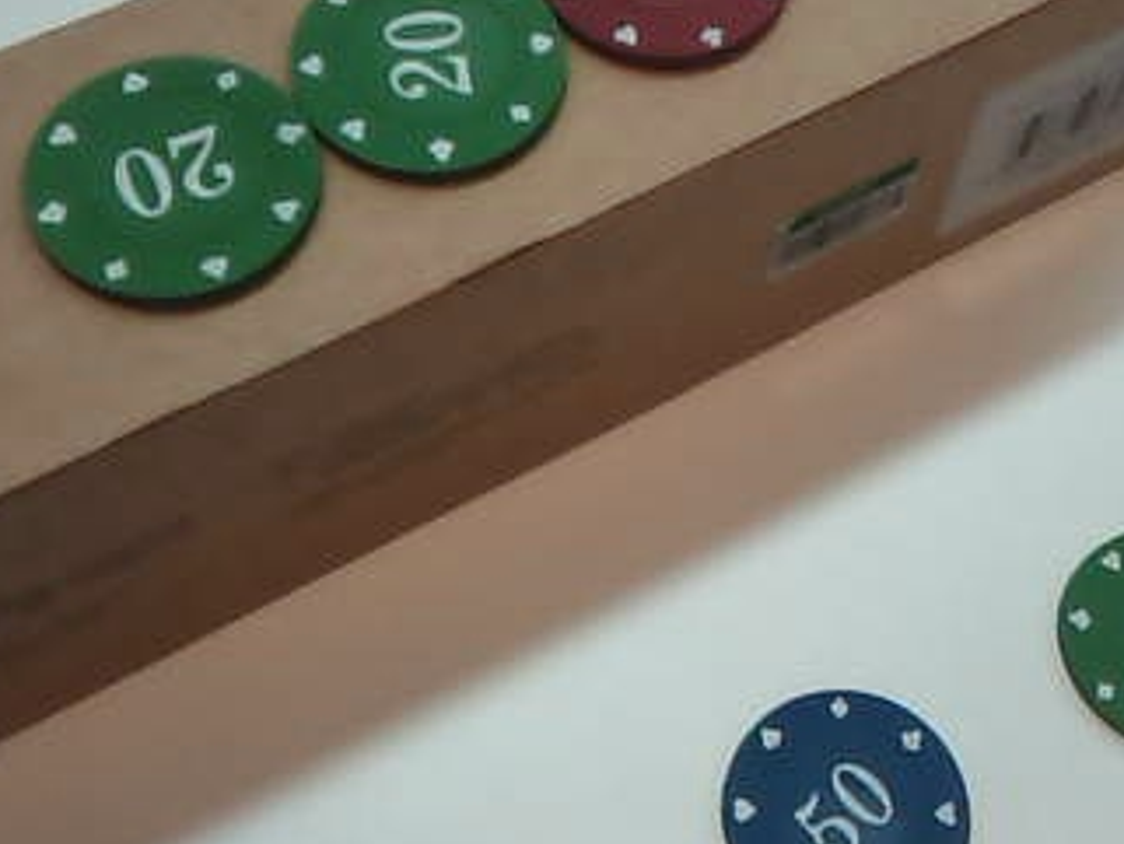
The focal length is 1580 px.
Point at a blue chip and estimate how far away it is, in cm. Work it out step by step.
Position in the image: (849, 796)
Endpoints: (723, 815), (968, 815)
Span in pixels = 968 - 723 = 245 px
Actual span ≈ 3.9 cm
Distance = focal length · actual span / span in pixels = 1580 · 3.9 / 245 = 25.2 cm
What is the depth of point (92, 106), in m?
0.216
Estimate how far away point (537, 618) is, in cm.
26.1
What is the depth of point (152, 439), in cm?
20.3
